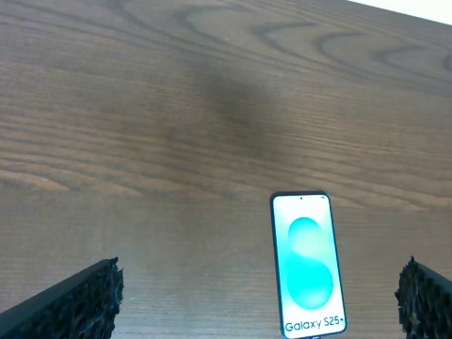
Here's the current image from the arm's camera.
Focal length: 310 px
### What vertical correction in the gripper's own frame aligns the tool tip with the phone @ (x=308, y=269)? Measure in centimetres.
down: 18.3 centimetres

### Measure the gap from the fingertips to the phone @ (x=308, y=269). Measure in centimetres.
27.1 centimetres

